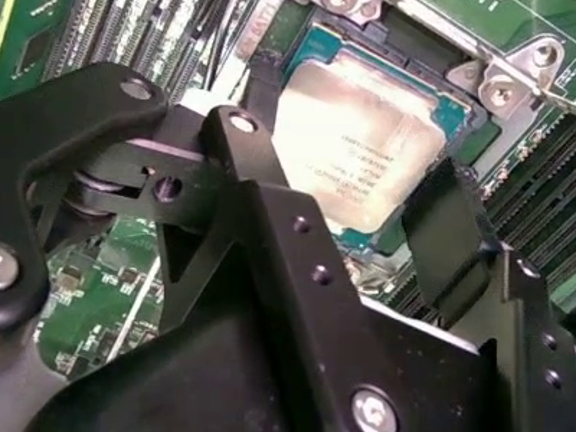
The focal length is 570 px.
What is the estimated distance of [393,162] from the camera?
147 mm

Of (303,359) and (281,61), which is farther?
(281,61)

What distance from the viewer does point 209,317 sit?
0.074m

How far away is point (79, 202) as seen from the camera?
0.100 m

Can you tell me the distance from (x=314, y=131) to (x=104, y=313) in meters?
0.106

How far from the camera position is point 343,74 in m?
0.135

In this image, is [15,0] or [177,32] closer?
[15,0]

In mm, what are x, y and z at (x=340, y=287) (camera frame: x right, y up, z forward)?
(7, -9, 77)

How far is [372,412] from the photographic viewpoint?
63 mm

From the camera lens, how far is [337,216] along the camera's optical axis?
0.520 feet

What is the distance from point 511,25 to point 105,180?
9.8cm

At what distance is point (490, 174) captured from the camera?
15.5cm

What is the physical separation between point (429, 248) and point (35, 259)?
0.092 m

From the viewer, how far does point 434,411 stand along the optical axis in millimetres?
76

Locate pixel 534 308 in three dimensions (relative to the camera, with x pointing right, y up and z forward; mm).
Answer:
(43, -16, 99)

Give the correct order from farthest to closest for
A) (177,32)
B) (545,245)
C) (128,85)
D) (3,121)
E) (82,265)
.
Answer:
1. (82,265)
2. (545,245)
3. (177,32)
4. (128,85)
5. (3,121)
